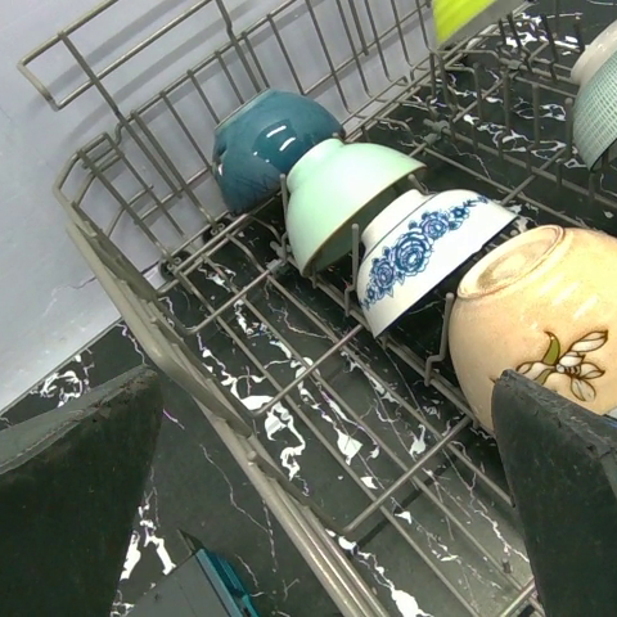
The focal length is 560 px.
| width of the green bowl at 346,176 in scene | 91 mm |
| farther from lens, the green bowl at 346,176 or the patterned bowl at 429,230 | the green bowl |
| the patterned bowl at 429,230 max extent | 91 mm |
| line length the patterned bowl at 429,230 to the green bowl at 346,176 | 89 mm |
